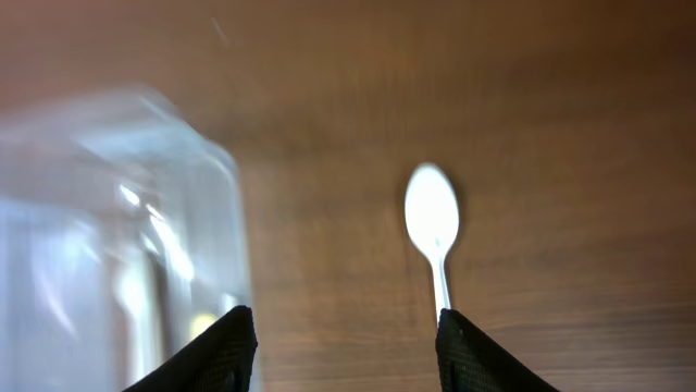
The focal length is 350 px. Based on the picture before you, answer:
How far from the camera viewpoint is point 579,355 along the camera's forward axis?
0.805 ft

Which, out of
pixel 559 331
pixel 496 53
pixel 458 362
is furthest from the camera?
pixel 496 53

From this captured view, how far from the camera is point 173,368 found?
0.061 metres

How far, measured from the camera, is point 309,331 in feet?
0.913

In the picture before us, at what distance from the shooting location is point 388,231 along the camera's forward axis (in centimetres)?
27.7

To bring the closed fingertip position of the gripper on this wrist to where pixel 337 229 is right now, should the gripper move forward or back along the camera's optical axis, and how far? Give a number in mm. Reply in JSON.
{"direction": "forward", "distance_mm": 189}

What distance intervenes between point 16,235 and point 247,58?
10.83 inches

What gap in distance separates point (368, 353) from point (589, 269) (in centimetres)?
17.3

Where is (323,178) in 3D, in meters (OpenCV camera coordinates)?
(-0.017, -0.014, 0.291)

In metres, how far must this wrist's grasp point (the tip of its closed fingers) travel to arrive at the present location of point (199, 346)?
0.039

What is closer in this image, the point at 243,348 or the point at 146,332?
the point at 243,348

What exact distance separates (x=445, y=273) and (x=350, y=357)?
0.097m

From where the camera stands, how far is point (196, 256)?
29.9 centimetres

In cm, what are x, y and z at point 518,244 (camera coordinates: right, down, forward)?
(12.9, 3.7, 26.0)

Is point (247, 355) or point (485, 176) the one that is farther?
point (485, 176)

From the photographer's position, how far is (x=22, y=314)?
1.055ft

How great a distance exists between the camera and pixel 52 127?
1.118 feet

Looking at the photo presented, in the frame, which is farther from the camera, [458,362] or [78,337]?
[78,337]

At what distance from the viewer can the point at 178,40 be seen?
0.329 meters

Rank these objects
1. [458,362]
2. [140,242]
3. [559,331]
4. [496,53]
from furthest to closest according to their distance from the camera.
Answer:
[140,242] → [496,53] → [559,331] → [458,362]

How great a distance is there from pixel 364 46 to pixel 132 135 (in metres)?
0.226

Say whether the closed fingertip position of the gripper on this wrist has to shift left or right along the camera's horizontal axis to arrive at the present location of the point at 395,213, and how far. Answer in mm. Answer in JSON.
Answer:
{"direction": "right", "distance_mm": 40}

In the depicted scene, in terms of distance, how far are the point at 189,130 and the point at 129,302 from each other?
15.8cm

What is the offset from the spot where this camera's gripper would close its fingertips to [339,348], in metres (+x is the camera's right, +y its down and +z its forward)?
(-0.004, 0.084, 0.178)

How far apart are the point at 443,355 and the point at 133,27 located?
395mm

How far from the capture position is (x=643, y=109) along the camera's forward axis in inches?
10.11

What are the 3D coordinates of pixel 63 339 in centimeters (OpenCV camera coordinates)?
(-25.1, 12.9, 31.1)
